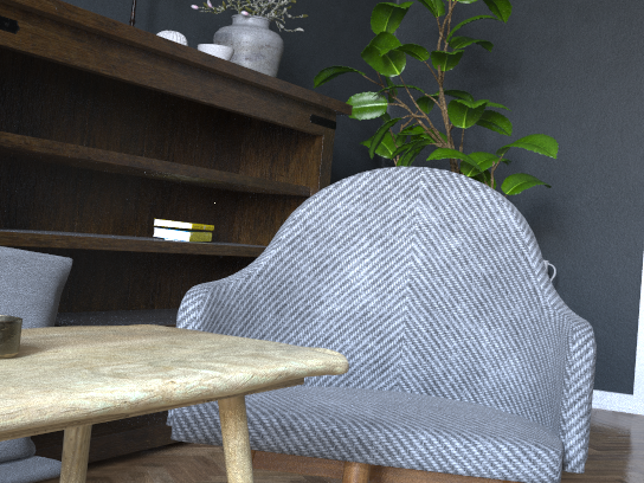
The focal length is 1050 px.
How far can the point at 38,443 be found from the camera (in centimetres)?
274

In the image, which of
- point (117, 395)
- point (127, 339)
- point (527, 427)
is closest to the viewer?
point (117, 395)

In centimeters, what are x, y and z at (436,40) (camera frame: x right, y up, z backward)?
(57, 101, -522)

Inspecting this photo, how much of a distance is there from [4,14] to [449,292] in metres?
1.26

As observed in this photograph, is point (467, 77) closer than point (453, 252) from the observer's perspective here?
No

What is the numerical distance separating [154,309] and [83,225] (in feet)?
1.58

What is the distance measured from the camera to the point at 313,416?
155 cm

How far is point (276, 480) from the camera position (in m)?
2.91

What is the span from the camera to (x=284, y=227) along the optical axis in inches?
72.8

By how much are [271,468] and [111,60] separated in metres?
1.42

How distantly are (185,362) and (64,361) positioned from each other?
10 centimetres

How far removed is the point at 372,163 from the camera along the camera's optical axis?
17.2 ft

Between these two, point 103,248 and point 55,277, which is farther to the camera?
point 103,248

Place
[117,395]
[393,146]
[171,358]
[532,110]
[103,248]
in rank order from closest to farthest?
[117,395] < [171,358] < [103,248] < [393,146] < [532,110]

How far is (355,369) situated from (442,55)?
2326 millimetres

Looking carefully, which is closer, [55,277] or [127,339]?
[127,339]

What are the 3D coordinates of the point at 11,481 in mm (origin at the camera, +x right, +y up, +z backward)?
(-523, -404, -1859)

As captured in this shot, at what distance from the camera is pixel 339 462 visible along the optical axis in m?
1.69

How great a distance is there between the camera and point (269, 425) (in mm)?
1542

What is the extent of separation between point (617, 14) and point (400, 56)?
54.7 inches

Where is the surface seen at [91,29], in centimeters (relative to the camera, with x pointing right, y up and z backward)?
(-57, 53, -264)

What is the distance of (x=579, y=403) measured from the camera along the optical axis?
1.53 meters

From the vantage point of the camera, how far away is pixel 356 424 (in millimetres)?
1525
